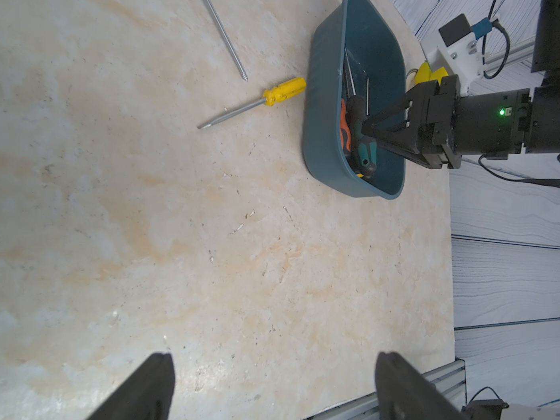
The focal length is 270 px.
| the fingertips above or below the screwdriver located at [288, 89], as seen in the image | Below |
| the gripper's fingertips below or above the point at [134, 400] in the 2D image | Above |
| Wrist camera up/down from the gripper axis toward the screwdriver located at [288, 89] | Up |
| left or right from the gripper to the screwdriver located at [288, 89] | Right |
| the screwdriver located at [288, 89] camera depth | 31.6 cm |
